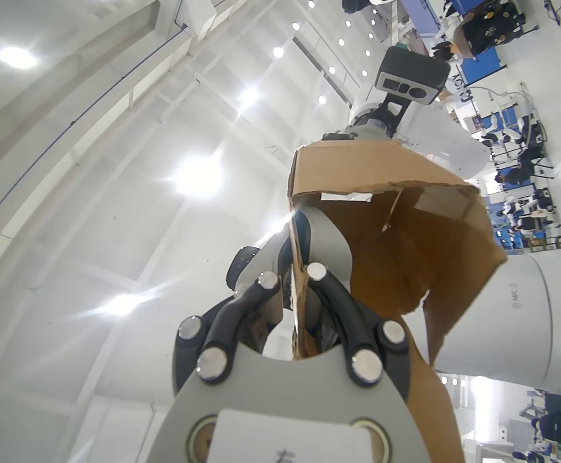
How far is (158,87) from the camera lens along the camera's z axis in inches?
152.03

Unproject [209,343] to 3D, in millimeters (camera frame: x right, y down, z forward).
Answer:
(-23, 36, 62)

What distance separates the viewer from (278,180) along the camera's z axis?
4.655 meters

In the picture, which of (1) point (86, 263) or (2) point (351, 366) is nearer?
(2) point (351, 366)

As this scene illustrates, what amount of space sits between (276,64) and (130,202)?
4.391m

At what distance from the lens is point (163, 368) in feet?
12.366

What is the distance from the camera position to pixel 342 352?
0.202ft

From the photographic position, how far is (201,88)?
13.699 feet

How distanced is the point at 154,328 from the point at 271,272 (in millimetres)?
4812

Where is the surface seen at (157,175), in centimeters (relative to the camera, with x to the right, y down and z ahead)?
(-239.3, -88.2, 383.6)

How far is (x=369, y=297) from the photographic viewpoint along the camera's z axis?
0.156m

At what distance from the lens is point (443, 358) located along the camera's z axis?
33.4cm

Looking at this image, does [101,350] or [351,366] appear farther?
[101,350]

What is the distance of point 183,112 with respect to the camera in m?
4.042

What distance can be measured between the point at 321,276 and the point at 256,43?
626.7 centimetres

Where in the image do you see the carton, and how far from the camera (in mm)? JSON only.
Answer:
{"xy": [395, 246], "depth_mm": 166}

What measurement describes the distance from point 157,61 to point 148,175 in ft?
6.600

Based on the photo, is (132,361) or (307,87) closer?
(132,361)
